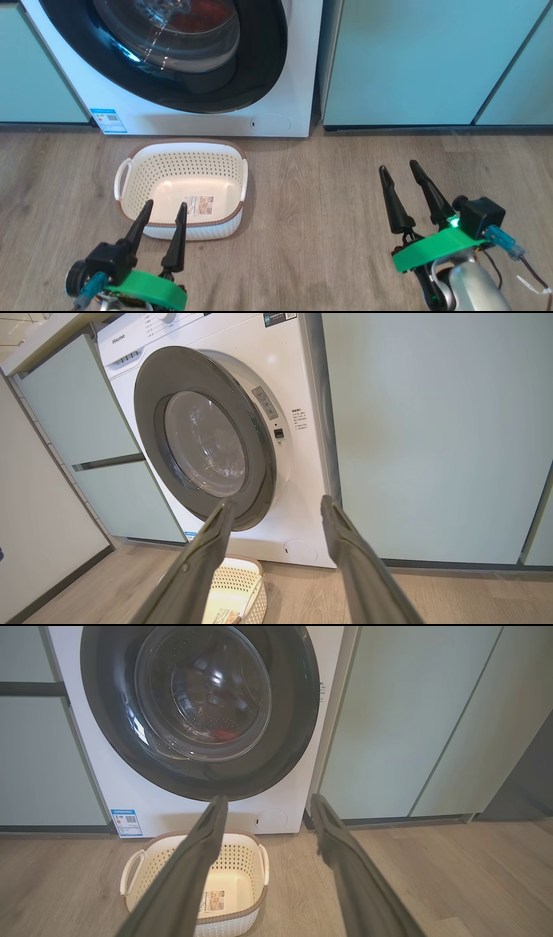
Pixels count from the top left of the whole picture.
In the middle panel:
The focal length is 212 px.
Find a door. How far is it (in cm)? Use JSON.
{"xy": [151, 399], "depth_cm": 58.6}
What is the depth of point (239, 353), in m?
0.472
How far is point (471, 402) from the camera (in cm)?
38.8
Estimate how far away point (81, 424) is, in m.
0.783
